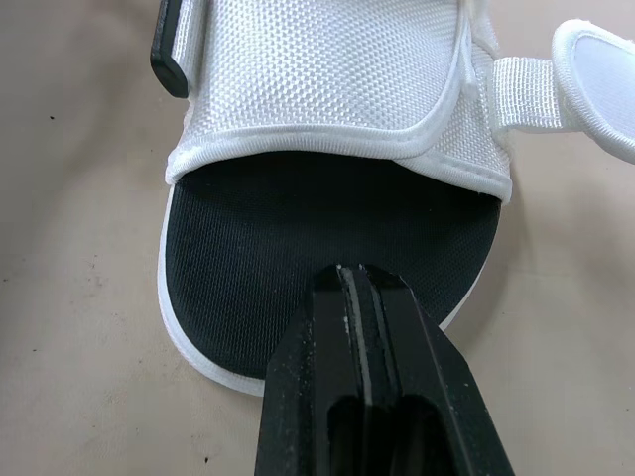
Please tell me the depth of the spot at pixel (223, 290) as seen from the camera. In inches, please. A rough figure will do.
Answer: Approx. 4 in.
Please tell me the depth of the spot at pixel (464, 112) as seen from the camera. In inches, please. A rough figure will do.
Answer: Approx. 5 in.
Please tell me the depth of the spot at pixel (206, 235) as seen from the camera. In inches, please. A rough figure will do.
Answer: Approx. 4 in.
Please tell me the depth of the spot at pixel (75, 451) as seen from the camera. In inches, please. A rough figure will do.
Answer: Approx. 4 in.
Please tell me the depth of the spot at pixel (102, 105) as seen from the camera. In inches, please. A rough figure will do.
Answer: Approx. 6 in.
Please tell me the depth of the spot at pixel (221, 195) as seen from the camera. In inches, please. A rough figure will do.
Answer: Approx. 4 in.
